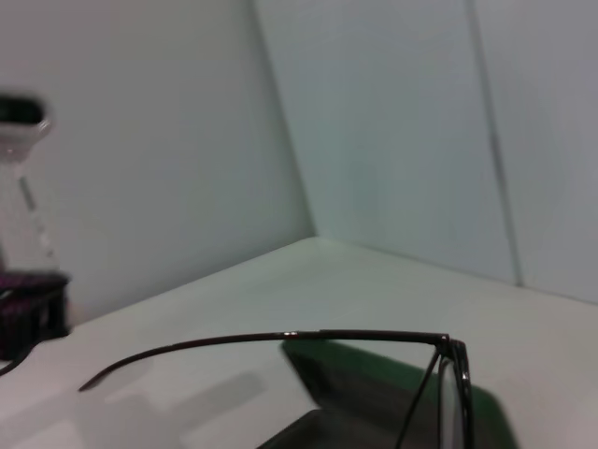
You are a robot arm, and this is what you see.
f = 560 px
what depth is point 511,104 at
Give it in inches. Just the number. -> 19.6
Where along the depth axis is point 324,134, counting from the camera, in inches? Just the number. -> 31.1
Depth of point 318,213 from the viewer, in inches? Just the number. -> 35.4
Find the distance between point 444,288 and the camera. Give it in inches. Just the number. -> 24.4
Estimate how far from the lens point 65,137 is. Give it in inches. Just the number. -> 27.7
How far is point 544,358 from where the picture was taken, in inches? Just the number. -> 17.8
